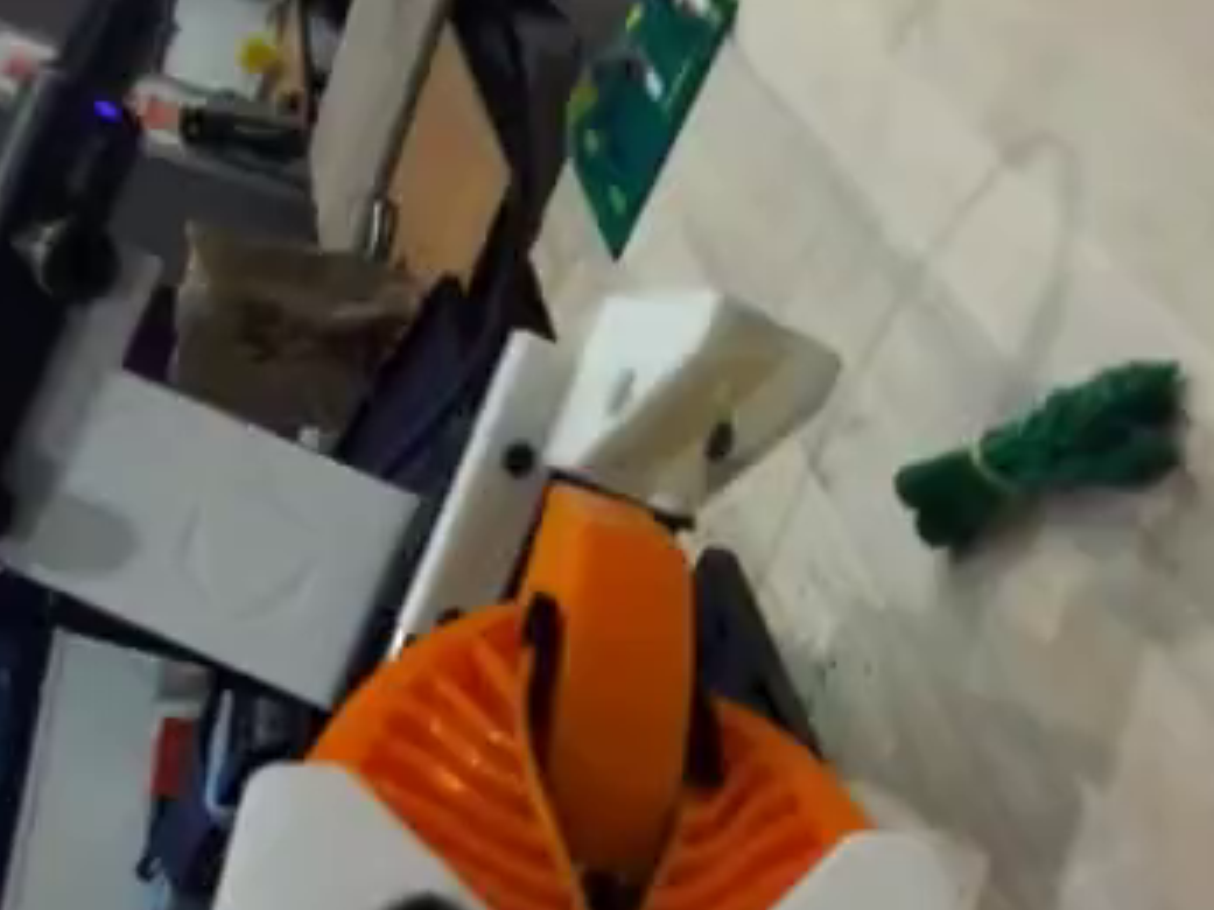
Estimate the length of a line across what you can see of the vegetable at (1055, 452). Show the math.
True size ≈ 8.9 cm
Edge pixels: (903, 506), (1184, 407)
Size in the image = √((1184 − 903)² + (506 − 407)²) = 298 px
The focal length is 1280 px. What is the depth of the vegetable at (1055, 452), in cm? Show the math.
Depth = focal length × true size ÷ size in the image = 1280 × 8.9 ÷ 298 = 38.2 cm
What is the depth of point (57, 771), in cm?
353.9
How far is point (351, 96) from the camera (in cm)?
255.7
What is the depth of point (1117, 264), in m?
0.381
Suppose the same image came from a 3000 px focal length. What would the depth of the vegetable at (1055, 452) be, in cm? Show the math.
Depth = focal length × true size ÷ size in the image = 3000 × 8.9 ÷ 298 = 89.6 cm
